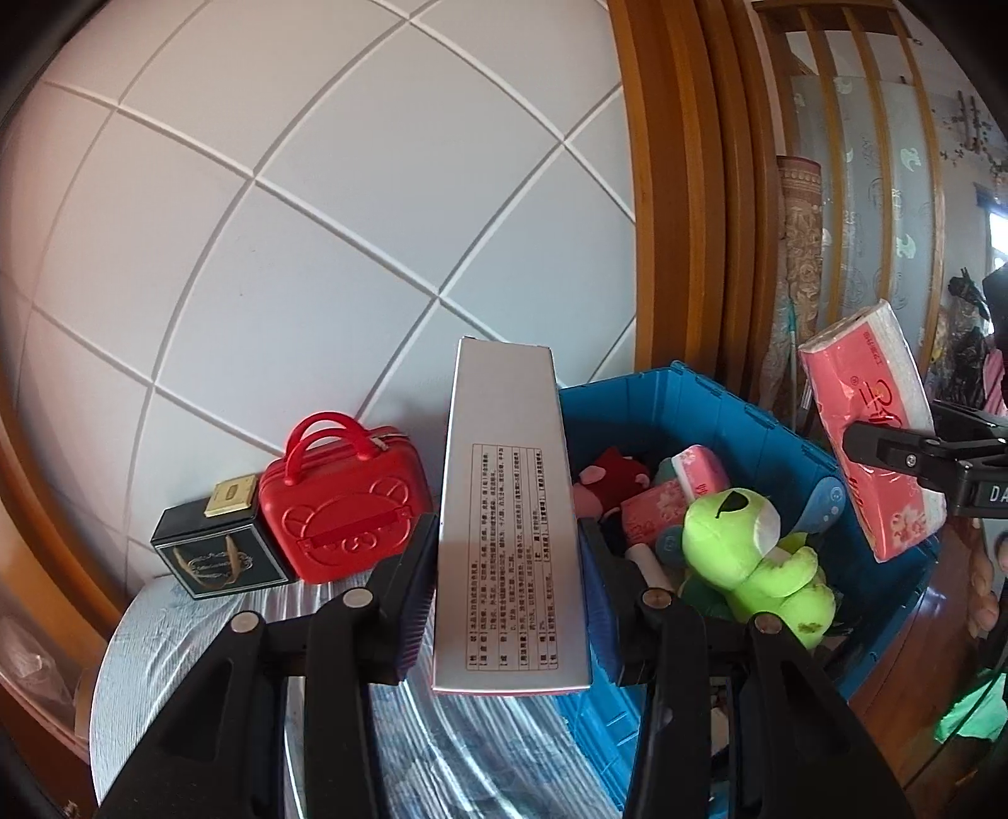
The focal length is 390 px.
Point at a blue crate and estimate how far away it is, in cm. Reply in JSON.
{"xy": [652, 413], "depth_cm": 68.7}
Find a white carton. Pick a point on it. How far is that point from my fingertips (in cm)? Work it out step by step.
Where the fingertips would meet: at (502, 526), depth ≈ 13.1 cm
White carton: at (509, 607), depth ≈ 8.3 cm
Ahead = object depth - fingertip depth = 8.3 - 13.1 = -4.8 cm
Right of the fingertips ≈ 0.2 cm
Down from the fingertips ≈ 0.7 cm
Straight-line distance = sqrt(ahead^2 + right^2 + down^2) = sqrt((-4.8)^2 + 0.2^2 + 0.7^2) = 4.9 cm
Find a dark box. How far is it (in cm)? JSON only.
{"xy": [229, 552], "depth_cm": 55.5}
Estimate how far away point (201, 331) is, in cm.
51.9
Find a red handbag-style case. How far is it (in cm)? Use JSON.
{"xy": [341, 504], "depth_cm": 58.3}
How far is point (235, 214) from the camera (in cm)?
46.3
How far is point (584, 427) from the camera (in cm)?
64.6
